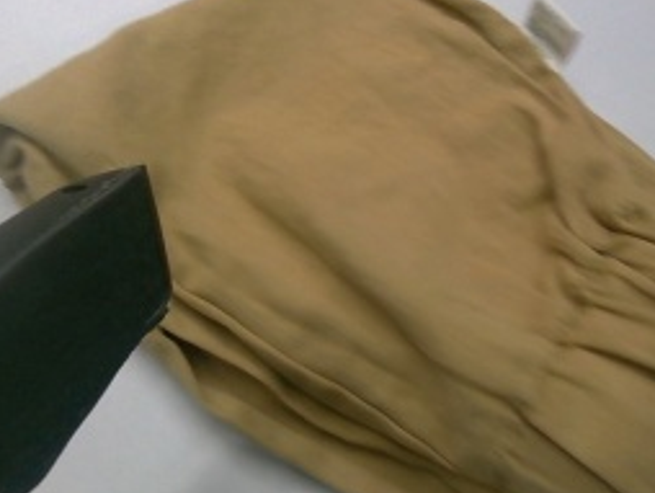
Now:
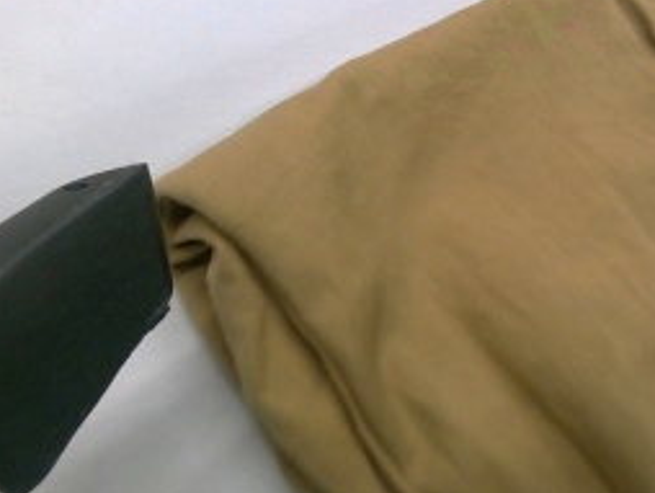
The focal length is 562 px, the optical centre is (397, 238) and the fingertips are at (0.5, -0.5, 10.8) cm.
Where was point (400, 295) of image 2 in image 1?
[184, 176]
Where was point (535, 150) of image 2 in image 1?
[302, 70]
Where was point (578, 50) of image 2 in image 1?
out of view
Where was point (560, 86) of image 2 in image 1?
[325, 22]
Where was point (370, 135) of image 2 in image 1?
[156, 70]
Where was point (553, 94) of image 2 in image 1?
[318, 28]
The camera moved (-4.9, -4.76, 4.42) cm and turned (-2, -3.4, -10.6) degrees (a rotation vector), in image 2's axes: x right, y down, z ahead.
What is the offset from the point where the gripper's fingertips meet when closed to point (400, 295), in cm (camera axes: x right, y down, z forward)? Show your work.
In image 1: (184, 176)
Lens distortion: small
With the camera's turn undone = (184, 176) rotated by (2, 3.4, 10.6) degrees = (237, 123)
Disparity in y = 123 - 295 = -172 px
Pixels from centre = 123 - 238 = -115 px
Depth = (focal length × move down - pixels from centre × move ahead) / disparity = (562 × (-4.76) - (-115) × 4.42) / (-172) = (-2675.12 - (-508.3)) / (-172) = -2166.82 / (-172) = 12.6 cm
Right of the camera = (x - centre x) × depth / focal length = (400 - 397) × 12.6 / 562 = 0.1 cm
Down from the camera = (y - centre y) × depth / focal length = (295 - 238) × 12.6 / 562 = 1.3 cm
From the fingertips = (right, down, depth) - fingertips = (0.1, 1.3, 12.6) - (0.5, -0.5, 10.8) = (-0.4, 1.8, 1.8) cm
Would closing now pinch that exact spot? no
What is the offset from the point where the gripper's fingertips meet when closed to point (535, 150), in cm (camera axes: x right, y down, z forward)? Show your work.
In image 1: (302, 70)
Lens distortion: small
With the camera's turn undone = (302, 70) rotated by (2, 3.4, 10.6) degrees = (369, 38)
Disparity in x = 369 - 535 = -166 px
Pixels from centre = 369 - 397 = -28 px
Depth = (focal length × move right - pixels from centre × move ahead) / disparity = (562 × (-4.9) - (-28) × 4.42) / (-166) = (-2753.8 - (-123.76)) / (-166) = -2630.04 / (-166) = 15.8 cm
Right of the camera = (x - centre x) × depth / focal length = (535 - 397) × 15.8 / 562 = 3.9 cm
Down from the camera = (y - centre y) × depth / focal length = (150 - 238) × 15.8 / 562 = -2.5 cm
From the fingertips = (right, down, depth) - fingertips = (3.9, -2.5, 15.8) - (0.5, -0.5, 10.8) = (3.4, -2.0, 5.0) cm
Would closing now pinch that exact spot? no
